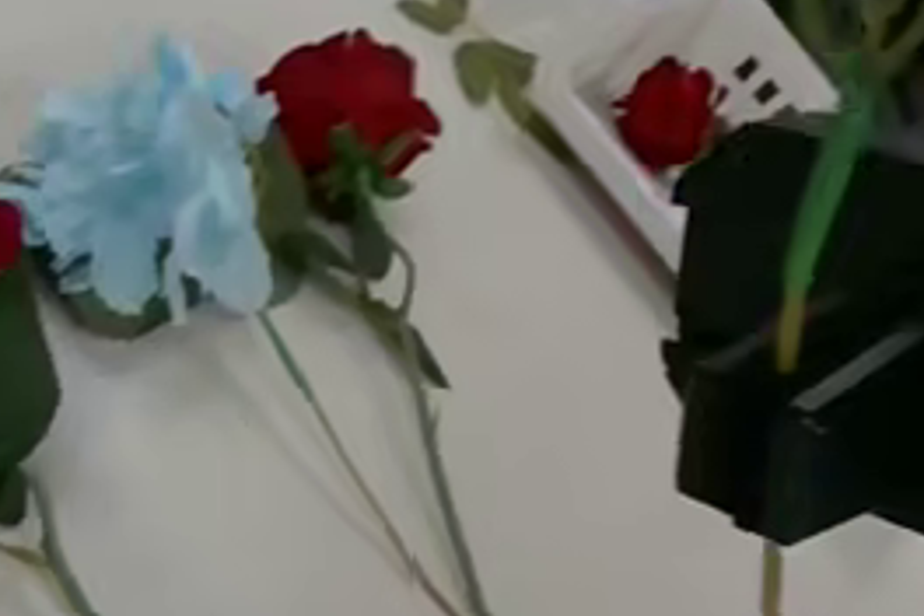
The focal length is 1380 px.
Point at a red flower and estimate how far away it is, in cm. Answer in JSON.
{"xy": [670, 113], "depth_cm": 90.6}
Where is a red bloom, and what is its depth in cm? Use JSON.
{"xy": [369, 89], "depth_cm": 66.2}
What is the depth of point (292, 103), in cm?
64.5
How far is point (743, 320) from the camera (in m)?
0.260
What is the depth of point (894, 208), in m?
0.231
